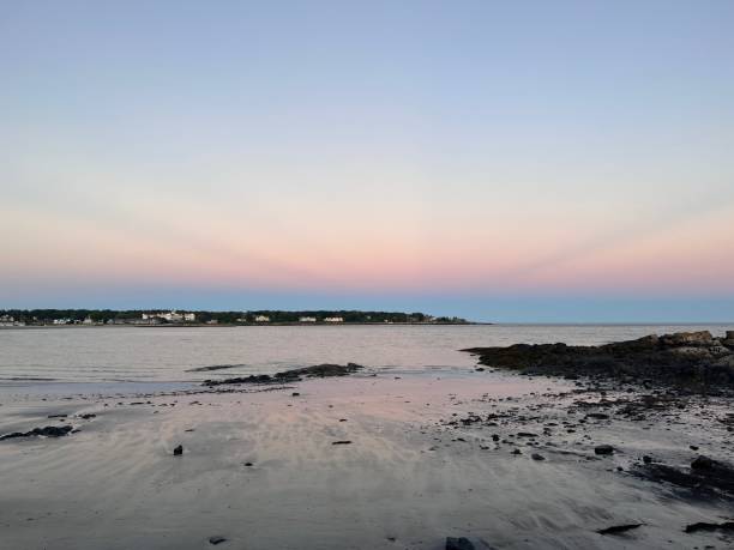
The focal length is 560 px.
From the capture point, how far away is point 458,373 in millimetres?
38844

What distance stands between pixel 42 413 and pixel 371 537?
56.3ft

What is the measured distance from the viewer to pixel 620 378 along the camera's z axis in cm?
3259

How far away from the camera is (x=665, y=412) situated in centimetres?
1895

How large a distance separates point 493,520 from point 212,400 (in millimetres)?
17526

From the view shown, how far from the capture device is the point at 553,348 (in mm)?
50500

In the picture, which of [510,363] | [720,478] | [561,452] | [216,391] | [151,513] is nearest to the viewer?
[151,513]

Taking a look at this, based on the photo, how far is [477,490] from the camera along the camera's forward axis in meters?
10.2

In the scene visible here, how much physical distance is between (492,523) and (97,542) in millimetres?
5716

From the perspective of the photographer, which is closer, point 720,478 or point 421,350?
point 720,478

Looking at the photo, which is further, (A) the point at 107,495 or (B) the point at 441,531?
(A) the point at 107,495

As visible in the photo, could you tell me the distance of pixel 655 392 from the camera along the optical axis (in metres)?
25.3

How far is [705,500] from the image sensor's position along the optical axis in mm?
9492

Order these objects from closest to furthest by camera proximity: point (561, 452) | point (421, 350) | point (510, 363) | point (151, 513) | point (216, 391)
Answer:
point (151, 513)
point (561, 452)
point (216, 391)
point (510, 363)
point (421, 350)

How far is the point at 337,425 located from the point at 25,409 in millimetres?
13022

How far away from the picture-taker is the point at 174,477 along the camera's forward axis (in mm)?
11180

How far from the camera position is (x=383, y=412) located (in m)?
20.1

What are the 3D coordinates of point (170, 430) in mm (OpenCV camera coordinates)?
(-5814, 4623, 16484)

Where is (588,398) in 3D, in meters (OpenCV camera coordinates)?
(9.47, 5.29, 23.80)

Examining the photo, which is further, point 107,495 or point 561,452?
point 561,452

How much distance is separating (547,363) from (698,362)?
33.6 feet

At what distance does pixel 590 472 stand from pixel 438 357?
4585 centimetres

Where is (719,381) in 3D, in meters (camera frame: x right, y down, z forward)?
(18.18, 5.51, 28.72)
